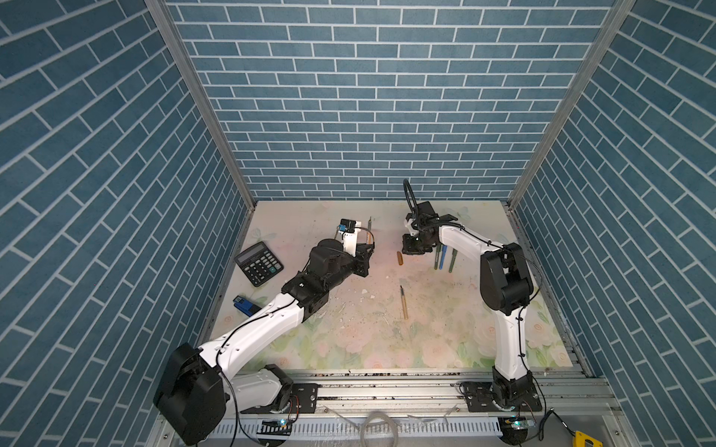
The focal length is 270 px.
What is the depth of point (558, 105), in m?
0.933
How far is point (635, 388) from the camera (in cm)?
70.0
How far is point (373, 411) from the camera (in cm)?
74.8
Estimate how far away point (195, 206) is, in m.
0.876
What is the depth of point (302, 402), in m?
0.740
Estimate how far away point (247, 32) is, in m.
0.765
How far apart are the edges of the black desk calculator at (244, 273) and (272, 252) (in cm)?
12.0
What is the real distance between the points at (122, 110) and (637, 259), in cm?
127.7
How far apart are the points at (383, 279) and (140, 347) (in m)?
0.698
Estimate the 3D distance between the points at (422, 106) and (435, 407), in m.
0.919
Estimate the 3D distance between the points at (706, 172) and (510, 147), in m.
0.570
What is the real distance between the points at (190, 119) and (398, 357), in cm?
98.6
